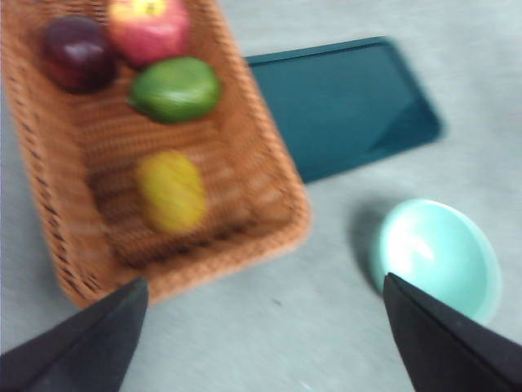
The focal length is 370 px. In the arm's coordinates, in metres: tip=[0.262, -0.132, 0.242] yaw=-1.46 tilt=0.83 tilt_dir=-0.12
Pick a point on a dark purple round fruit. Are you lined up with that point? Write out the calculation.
Dark purple round fruit: pixel (77, 53)
Spot straight below the gripper: (204, 340)
Gap right in the image: about -0.126 m
Gap up in the image: about 0.212 m
Image right, in the arm's axes = (cos(yaw), sin(yaw)) = (cos(-1.46), sin(-1.46)) = (0.111, -0.994)
Image up, in the arm's axes = (-sin(yaw), cos(yaw)) = (0.994, 0.111)
Move = gap right * image right + gap up * image up = -0.126 * (0.111, -0.994) + 0.212 * (0.994, 0.111) = (0.197, 0.149) m
Goal = tip + move = (0.262, -0.132) + (0.197, 0.149) = (0.459, 0.017) m
Distance to move = sqrt(0.197^2 + 0.149^2) = 0.247 m
Lined up (within 0.02 m)? 0.247 >= 0.02, so no
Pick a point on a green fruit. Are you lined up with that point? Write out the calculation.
Green fruit: pixel (177, 89)
Spot straight below the gripper: (204, 340)
Gap right in the image: about -0.045 m
Gap up in the image: about 0.200 m
Image right, in the arm's axes = (cos(yaw), sin(yaw)) = (cos(-1.46), sin(-1.46)) = (0.111, -0.994)
Image up, in the arm's axes = (-sin(yaw), cos(yaw)) = (0.994, 0.111)
Move = gap right * image right + gap up * image up = -0.045 * (0.111, -0.994) + 0.200 * (0.994, 0.111) = (0.194, 0.067) m
Goal = tip + move = (0.262, -0.132) + (0.194, 0.067) = (0.456, -0.065) m
Distance to move = sqrt(0.194^2 + 0.067^2) = 0.205 m
Lined up (within 0.02 m)? 0.205 >= 0.02, so no
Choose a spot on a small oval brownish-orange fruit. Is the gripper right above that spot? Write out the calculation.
Small oval brownish-orange fruit: pixel (170, 192)
Spot straight below the gripper: (204, 340)
Gap right in the image: about -0.042 m
Gap up in the image: about 0.104 m
Image right, in the arm's axes = (cos(yaw), sin(yaw)) = (cos(-1.46), sin(-1.46)) = (0.111, -0.994)
Image up, in the arm's axes = (-sin(yaw), cos(yaw)) = (0.994, 0.111)
Move = gap right * image right + gap up * image up = -0.042 * (0.111, -0.994) + 0.104 * (0.994, 0.111) = (0.099, 0.053) m
Goal = tip + move = (0.262, -0.132) + (0.099, 0.053) = (0.361, -0.079) m
Distance to move = sqrt(0.099^2 + 0.053^2) = 0.112 m
Lined up (within 0.02 m)? 0.112 >= 0.02, so no
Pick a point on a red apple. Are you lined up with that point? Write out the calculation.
Red apple: pixel (148, 30)
Spot straight below the gripper: (204, 340)
Gap right in the image: about -0.074 m
Gap up in the image: about 0.243 m
Image right, in the arm's axes = (cos(yaw), sin(yaw)) = (cos(-1.46), sin(-1.46)) = (0.111, -0.994)
Image up, in the arm's axes = (-sin(yaw), cos(yaw)) = (0.994, 0.111)
Move = gap right * image right + gap up * image up = -0.074 * (0.111, -0.994) + 0.243 * (0.994, 0.111) = (0.233, 0.101) m
Goal = tip + move = (0.262, -0.132) + (0.233, 0.101) = (0.495, -0.031) m
Distance to move = sqrt(0.233^2 + 0.101^2) = 0.254 m
Lined up (within 0.02 m)? 0.254 >= 0.02, so no
